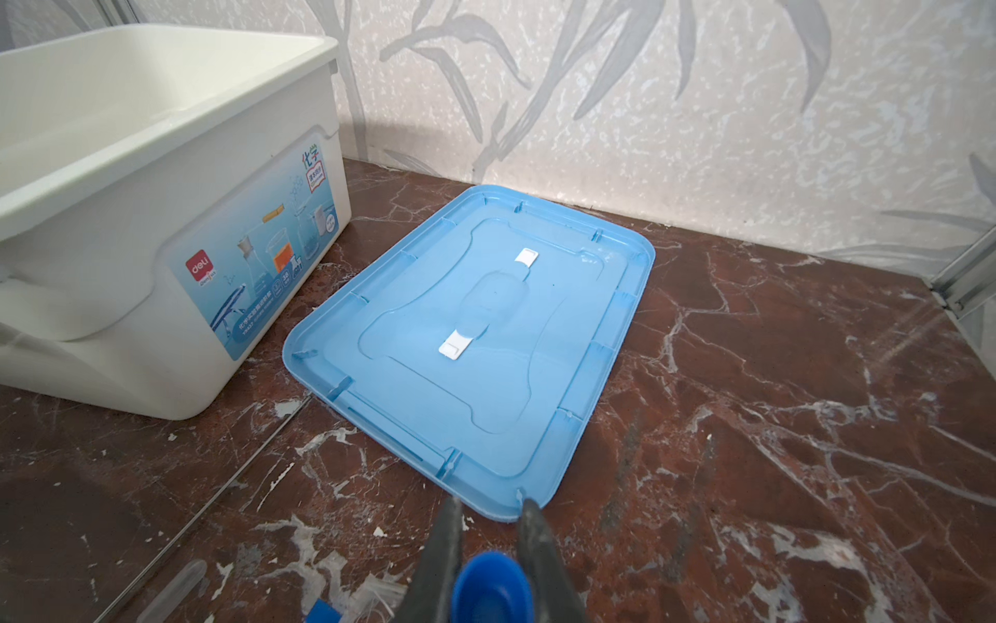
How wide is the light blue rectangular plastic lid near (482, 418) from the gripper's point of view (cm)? 25.2 cm
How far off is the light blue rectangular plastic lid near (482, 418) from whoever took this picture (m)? 0.267 m
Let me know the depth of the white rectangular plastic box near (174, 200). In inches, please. 8.1 in
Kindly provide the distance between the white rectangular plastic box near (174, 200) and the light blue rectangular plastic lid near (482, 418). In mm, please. 235 mm
